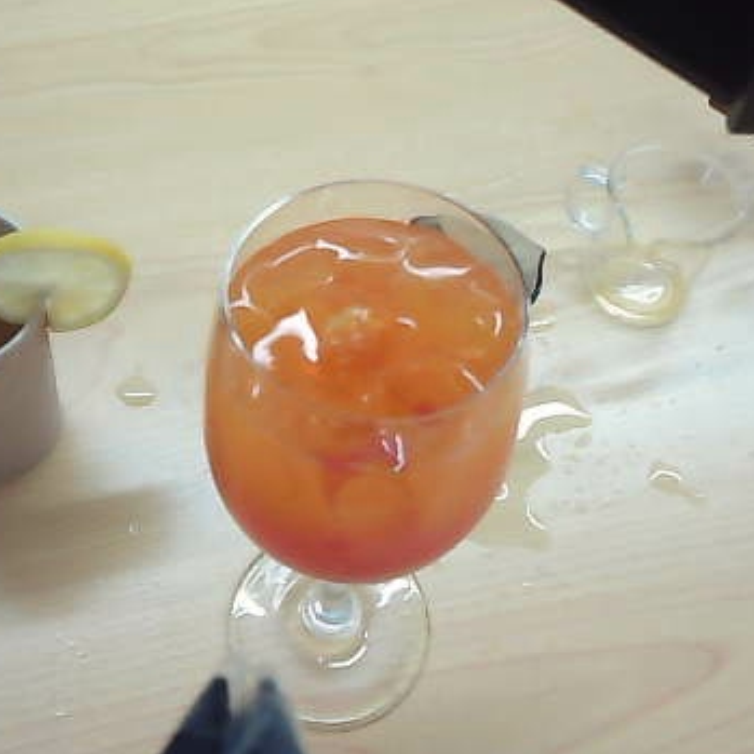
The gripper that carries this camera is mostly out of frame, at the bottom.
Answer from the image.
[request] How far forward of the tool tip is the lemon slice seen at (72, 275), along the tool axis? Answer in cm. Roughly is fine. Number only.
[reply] 23
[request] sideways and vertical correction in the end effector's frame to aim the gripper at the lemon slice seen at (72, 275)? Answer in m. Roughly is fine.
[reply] left: 0.08, down: 0.06
